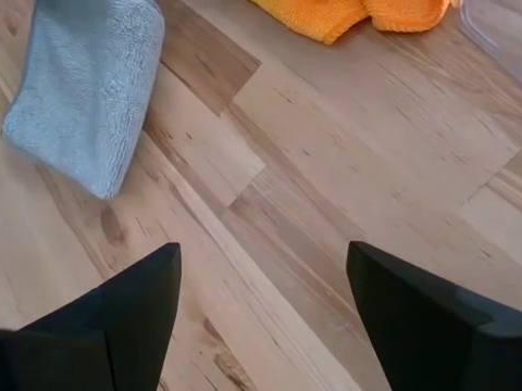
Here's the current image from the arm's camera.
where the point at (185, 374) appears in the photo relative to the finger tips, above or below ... Below.
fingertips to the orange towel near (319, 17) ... 6 inches.
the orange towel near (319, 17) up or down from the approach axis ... Up.
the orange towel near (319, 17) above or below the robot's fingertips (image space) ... Above.
